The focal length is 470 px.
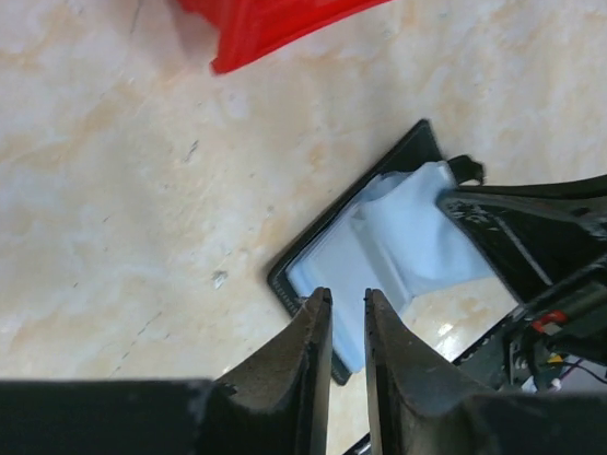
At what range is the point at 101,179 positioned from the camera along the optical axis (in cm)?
20.1

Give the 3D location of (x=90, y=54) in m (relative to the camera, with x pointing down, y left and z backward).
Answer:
(-0.066, 0.081, -0.190)

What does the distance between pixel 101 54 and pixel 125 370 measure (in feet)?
0.444

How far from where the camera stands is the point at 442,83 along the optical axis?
320 mm

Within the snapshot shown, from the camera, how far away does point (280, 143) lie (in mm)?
249

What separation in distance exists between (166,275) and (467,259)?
177 mm

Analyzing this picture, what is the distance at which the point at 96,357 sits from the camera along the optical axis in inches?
8.33

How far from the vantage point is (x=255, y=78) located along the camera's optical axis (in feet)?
0.767

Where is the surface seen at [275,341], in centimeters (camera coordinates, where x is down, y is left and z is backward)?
(2.5, 0.6, -10.2)

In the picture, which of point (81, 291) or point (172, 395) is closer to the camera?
point (172, 395)

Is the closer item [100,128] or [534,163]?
[100,128]

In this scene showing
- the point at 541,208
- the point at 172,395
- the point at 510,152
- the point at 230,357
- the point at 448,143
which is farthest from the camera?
the point at 510,152

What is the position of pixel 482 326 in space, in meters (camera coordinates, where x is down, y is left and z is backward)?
(0.090, -0.164, -0.416)

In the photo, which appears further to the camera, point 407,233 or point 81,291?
point 407,233

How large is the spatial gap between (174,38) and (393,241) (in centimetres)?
16.7

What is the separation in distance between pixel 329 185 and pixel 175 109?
9.8 cm

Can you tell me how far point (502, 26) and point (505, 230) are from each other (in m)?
0.189

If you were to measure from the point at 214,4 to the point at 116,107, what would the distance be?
0.057m

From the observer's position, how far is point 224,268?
24.2 centimetres

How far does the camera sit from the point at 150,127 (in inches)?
8.21

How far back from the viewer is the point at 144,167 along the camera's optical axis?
21.0cm

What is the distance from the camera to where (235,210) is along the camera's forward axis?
0.789 ft

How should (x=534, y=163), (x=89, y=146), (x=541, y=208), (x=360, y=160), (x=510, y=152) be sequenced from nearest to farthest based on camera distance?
(x=89, y=146), (x=541, y=208), (x=360, y=160), (x=510, y=152), (x=534, y=163)
